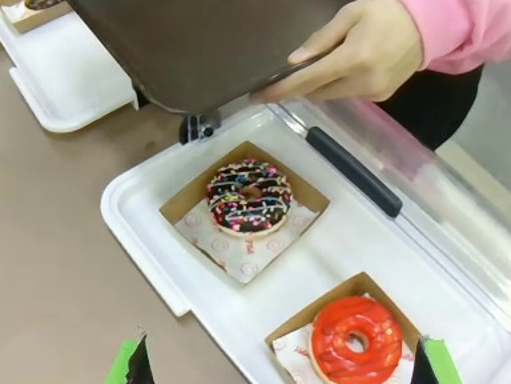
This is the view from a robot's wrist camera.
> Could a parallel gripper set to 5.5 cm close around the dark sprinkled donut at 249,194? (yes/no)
no
